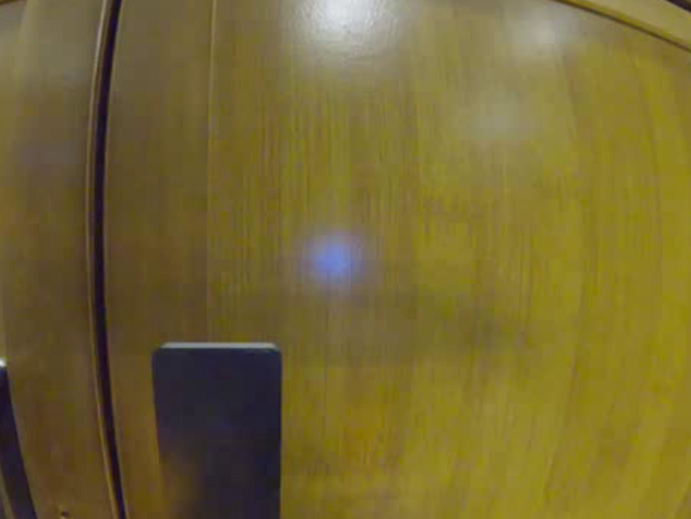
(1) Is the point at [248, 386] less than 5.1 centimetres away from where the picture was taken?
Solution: no
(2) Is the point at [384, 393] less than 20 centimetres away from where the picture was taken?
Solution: yes
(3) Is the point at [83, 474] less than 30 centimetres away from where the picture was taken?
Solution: yes
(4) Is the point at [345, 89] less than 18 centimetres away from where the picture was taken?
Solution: yes
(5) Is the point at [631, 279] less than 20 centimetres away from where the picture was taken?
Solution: yes
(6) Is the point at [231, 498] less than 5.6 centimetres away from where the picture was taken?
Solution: no
